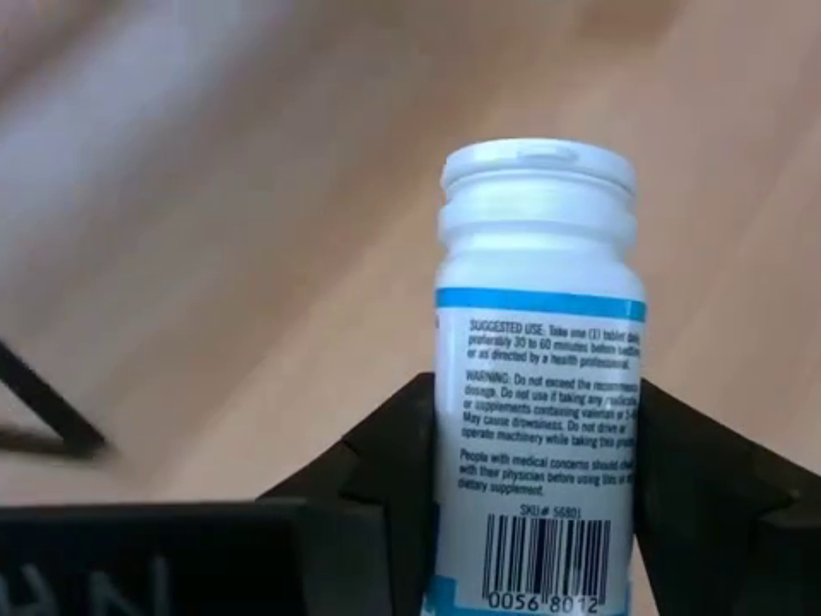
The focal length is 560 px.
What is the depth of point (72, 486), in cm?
22.1
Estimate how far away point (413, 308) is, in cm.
24.7
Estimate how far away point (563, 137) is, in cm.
27.5
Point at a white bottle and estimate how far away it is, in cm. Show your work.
Position in the image: (537, 368)
Edge pixels: (435, 375), (638, 382)
Span in pixels = √((638 - 435)² + (382 - 375)²) = 203 px
Real span ≈ 3.3 cm
Distance = focal length · real span / span in pixels = 560 · 3.3 / 203 = 9.1 cm
